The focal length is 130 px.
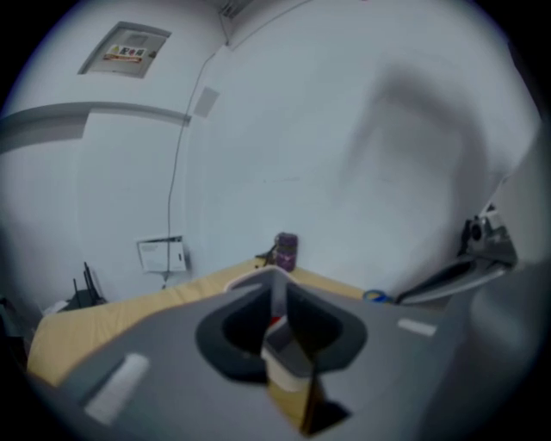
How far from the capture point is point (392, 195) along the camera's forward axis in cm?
20.8

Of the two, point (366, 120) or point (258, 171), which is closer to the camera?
point (366, 120)

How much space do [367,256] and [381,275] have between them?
0.184 feet

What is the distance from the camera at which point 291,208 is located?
358 mm

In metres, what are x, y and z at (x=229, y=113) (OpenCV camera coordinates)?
(-0.233, -0.533, 0.514)

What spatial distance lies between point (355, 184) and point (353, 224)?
0.087 metres

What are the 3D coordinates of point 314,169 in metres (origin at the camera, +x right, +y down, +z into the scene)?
(0.096, -0.129, 0.306)

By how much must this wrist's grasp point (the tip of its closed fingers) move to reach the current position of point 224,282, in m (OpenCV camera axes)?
(-0.125, 0.086, 0.154)

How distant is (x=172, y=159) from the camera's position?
637 mm

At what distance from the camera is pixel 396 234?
0.208 m

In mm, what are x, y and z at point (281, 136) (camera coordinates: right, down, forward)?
(14, -256, 354)

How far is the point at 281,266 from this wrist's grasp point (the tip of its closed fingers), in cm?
22.9

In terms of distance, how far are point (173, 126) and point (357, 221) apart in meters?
1.075

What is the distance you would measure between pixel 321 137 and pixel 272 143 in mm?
160

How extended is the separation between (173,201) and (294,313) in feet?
3.013

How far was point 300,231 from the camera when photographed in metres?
0.349

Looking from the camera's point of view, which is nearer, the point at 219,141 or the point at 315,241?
the point at 315,241

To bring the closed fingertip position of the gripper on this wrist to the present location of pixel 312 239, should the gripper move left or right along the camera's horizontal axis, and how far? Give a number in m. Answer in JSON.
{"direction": "right", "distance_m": 0.085}

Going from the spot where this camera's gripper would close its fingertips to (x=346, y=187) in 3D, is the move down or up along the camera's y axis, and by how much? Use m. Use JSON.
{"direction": "up", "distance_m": 0.128}

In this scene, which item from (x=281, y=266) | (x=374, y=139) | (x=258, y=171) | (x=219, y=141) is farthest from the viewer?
(x=219, y=141)

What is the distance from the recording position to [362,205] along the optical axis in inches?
9.74

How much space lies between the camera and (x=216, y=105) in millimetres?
601

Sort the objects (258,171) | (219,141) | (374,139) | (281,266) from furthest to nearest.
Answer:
(219,141), (258,171), (281,266), (374,139)

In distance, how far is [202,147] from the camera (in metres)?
0.687

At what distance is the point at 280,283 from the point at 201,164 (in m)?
0.817

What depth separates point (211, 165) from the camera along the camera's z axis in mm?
622

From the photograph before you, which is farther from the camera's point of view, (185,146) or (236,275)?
(185,146)
